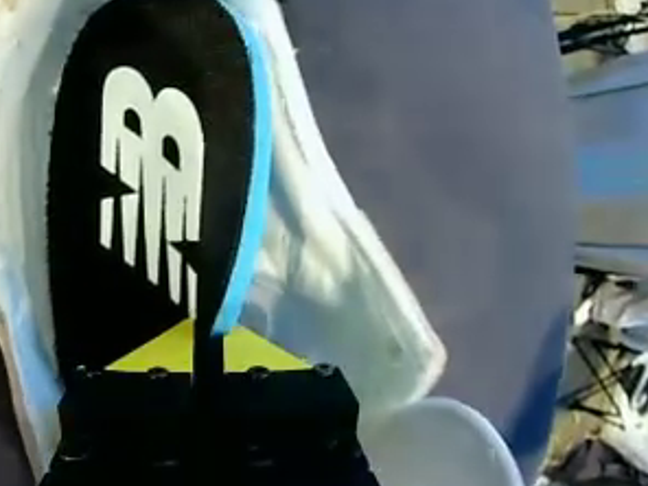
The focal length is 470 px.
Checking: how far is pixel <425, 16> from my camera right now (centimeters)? The camera is 24.8 centimeters from pixel <425, 16>.
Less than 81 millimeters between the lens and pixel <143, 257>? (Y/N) N
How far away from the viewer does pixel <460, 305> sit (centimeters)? Its depth is about 28.1 centimeters.
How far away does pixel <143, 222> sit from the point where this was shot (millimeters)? Estimated at 103 millimeters.
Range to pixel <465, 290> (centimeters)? Pixel <465, 290> sits about 28.2 centimeters away.
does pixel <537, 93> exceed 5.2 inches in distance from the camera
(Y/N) Y
